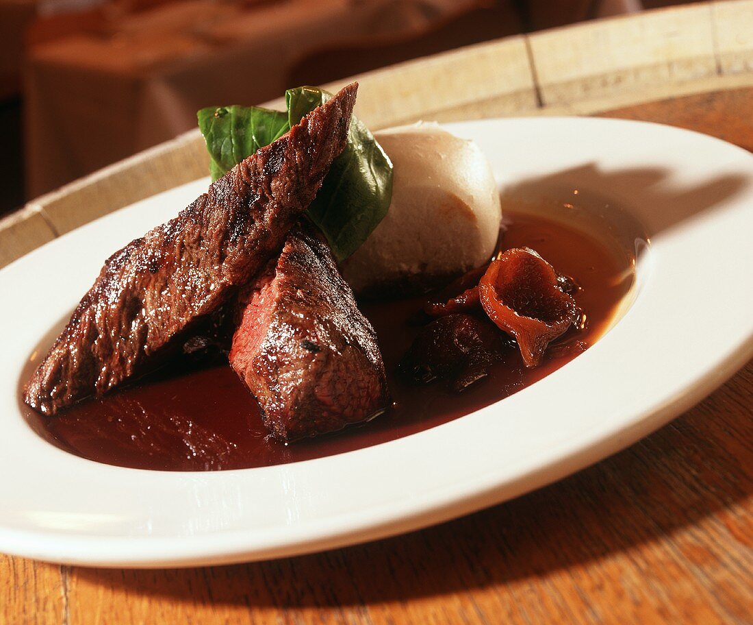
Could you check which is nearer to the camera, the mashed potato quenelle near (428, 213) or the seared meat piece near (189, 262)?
seared meat piece
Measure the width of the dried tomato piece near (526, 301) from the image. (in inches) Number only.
1.1
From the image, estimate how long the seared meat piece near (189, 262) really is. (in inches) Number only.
5.0
